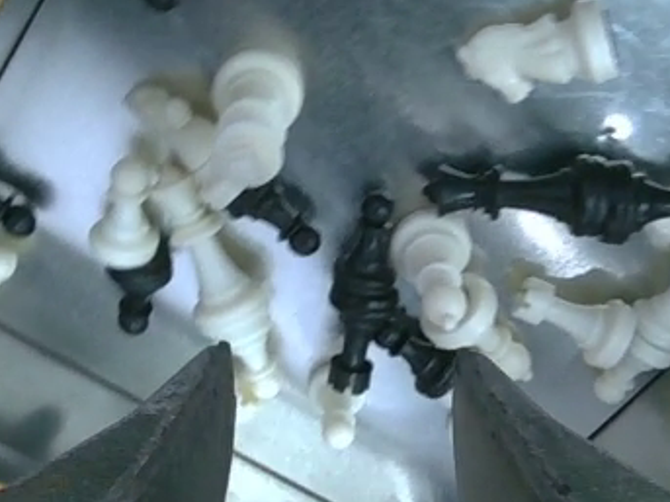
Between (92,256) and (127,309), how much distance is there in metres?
0.016

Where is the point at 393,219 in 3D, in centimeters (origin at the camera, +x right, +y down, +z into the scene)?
(1.4, -0.8, 20.8)

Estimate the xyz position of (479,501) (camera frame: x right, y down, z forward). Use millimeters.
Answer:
(19, 33, 110)

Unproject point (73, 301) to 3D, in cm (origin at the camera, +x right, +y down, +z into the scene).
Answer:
(-6.8, 1.3, 22.0)

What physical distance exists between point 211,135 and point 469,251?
0.068 metres

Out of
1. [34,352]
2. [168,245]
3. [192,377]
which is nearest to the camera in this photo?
[192,377]

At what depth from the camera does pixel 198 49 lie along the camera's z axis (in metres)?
0.189

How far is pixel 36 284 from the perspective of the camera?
218 mm

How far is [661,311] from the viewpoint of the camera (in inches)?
8.19

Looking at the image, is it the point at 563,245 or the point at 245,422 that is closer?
the point at 563,245

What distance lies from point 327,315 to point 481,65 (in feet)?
0.248

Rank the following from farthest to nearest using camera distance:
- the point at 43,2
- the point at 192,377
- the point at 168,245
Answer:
the point at 168,245 > the point at 43,2 > the point at 192,377

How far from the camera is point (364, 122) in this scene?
198mm

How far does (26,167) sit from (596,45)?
132 mm

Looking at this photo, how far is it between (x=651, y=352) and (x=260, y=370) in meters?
0.098

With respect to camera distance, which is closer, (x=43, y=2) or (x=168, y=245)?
(x=43, y=2)

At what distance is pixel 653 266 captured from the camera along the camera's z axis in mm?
215

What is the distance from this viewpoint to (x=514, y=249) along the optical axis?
212 millimetres

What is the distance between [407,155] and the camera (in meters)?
0.201

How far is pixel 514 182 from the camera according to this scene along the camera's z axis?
197 millimetres

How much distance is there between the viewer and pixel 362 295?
204mm

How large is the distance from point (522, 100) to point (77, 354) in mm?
133

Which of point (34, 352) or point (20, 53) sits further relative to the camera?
point (34, 352)
